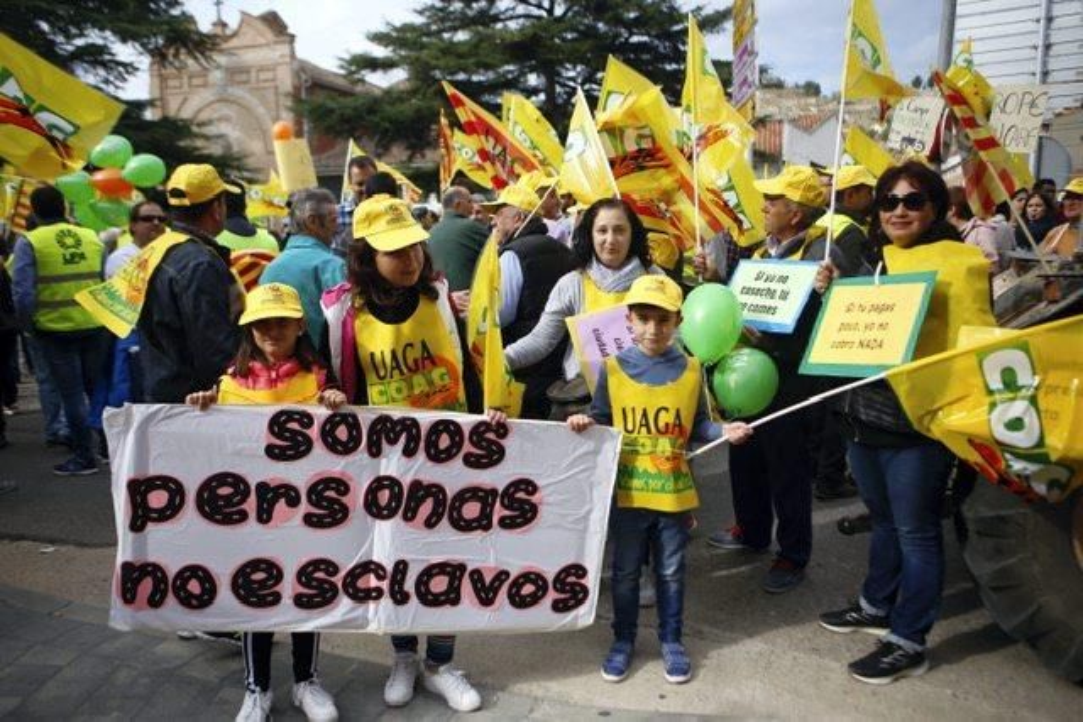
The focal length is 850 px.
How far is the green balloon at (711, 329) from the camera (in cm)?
353.9
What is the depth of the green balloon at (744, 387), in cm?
351.8
